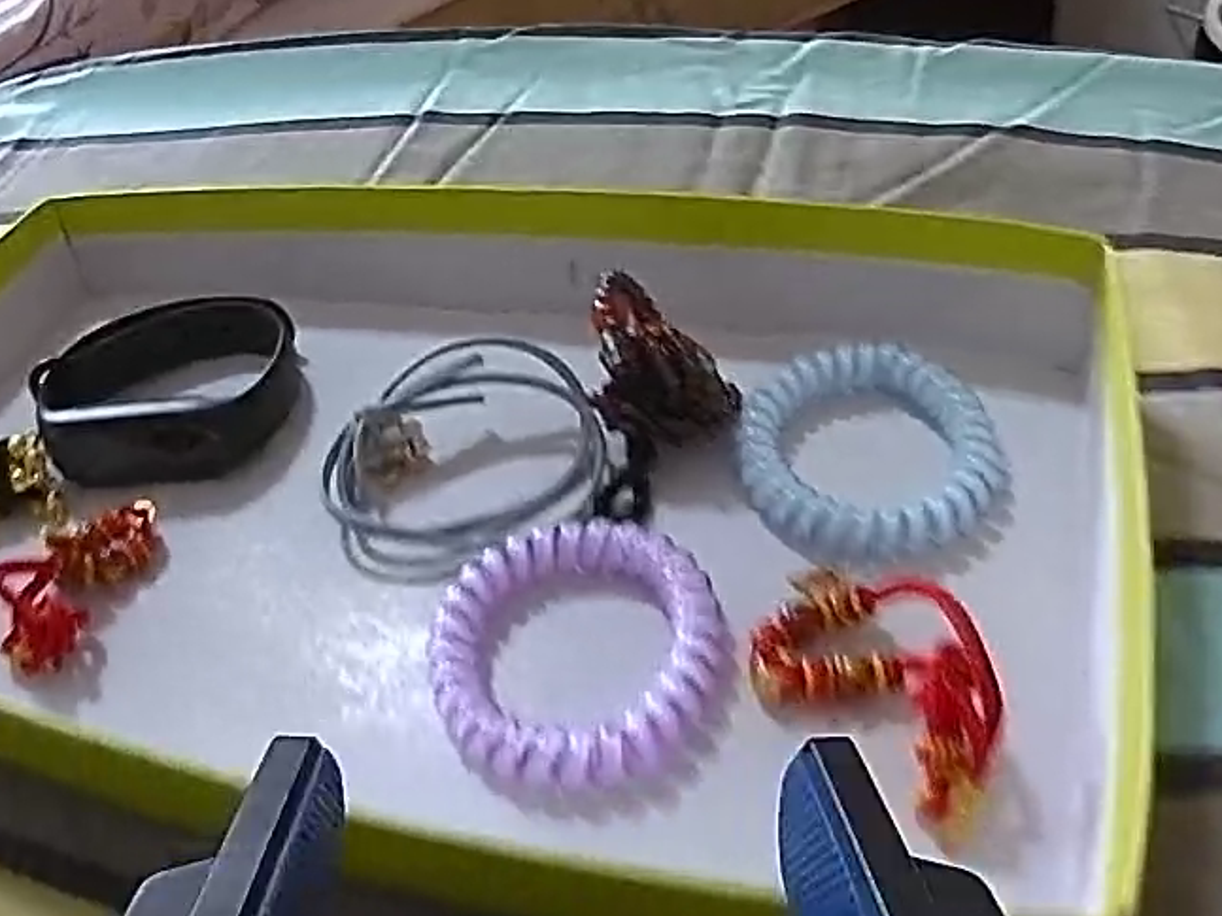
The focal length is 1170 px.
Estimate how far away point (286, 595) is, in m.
0.222
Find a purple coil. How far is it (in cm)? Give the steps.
Position in the image: (650, 741)
Endpoints: (434, 689), (726, 626)
Size in pixels = √((726 - 434)² + (689 - 626)²) = 299 px
Real size ≈ 5.0 cm
Distance = focal length × real size / size in pixels = 1170 × 5.0 / 299 = 19.6 cm
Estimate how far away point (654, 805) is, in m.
0.179
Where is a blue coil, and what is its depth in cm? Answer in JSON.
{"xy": [839, 535], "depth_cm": 20.6}
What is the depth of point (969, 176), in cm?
29.4
